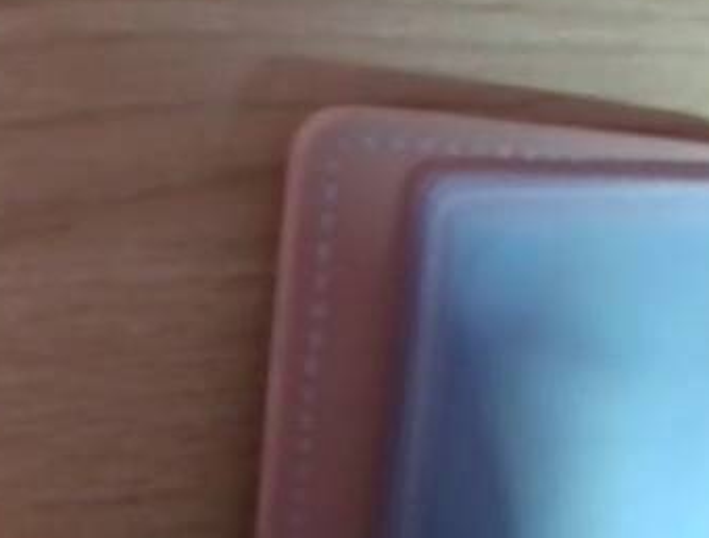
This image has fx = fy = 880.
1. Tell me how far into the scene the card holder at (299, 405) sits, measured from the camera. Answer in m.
That's 0.091 meters.
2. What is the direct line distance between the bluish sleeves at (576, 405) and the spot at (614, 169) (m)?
0.027 meters
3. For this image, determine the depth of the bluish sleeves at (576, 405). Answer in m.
Roughly 0.095 meters from the viewpoint.
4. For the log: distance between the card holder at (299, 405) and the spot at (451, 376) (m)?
0.016 meters
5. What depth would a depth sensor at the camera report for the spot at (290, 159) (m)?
Roughly 0.087 meters.
